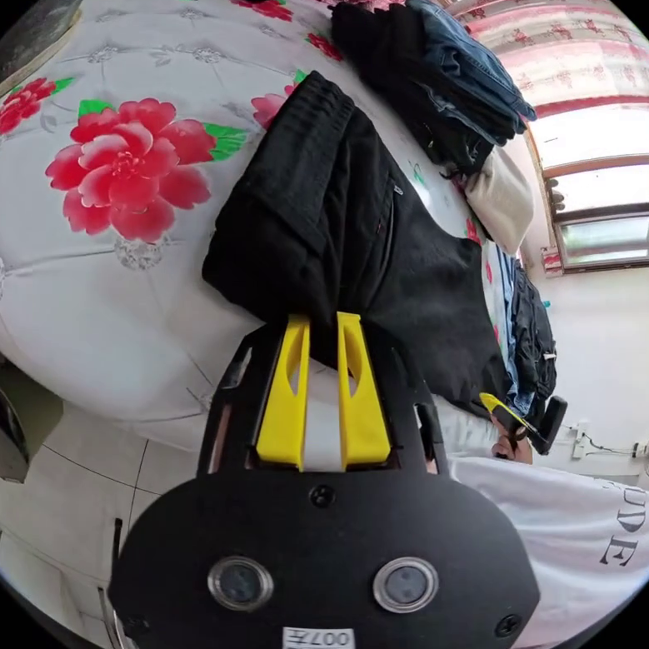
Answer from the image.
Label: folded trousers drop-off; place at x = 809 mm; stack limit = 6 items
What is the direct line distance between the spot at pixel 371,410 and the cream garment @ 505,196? 74.0cm.
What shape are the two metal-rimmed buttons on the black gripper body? They are round.
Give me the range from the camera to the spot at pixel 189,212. 13.1cm.
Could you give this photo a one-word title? Laundry
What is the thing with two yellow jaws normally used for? Gripping and picking things up
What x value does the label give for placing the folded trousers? 809 mm
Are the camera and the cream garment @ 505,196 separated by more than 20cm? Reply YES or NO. YES.
